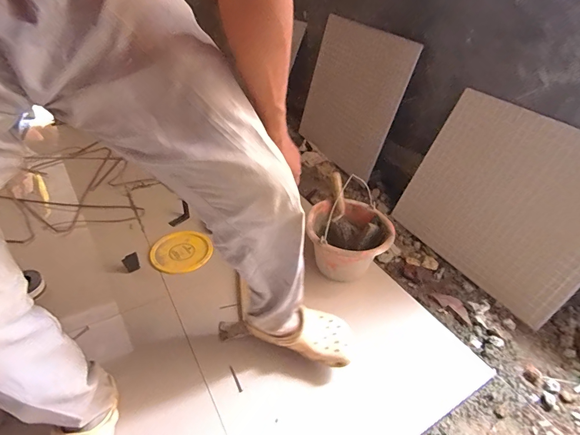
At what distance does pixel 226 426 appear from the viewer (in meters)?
0.678

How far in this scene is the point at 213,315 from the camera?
0.895 m

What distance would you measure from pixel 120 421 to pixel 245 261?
0.423 m

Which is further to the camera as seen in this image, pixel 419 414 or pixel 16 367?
pixel 419 414

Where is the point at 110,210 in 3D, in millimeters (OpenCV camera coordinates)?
(-621, -23, 1189)

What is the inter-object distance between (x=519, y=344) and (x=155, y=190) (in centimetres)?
124.3

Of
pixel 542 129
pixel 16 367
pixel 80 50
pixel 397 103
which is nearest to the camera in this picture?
pixel 80 50

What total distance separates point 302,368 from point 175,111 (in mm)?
615

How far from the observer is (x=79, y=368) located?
537 millimetres

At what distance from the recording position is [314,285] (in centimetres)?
101.7

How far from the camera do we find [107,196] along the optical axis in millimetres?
1242

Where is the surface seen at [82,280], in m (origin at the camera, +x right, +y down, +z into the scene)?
(-0.567, 0.171, 0.939)

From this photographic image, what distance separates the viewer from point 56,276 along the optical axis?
936mm

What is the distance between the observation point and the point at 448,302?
99.9cm

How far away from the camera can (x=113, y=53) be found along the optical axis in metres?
0.381

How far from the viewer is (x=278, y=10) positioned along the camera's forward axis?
1.181 ft

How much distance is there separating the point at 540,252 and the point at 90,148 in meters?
1.684

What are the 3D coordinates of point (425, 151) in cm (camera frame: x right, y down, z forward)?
(52.0, -25.5, 132.3)

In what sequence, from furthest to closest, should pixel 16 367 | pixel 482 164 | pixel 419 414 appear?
pixel 482 164 > pixel 419 414 > pixel 16 367

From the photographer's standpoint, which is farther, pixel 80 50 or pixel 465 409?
pixel 465 409

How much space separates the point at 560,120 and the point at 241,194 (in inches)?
36.85

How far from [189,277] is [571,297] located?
1091 millimetres
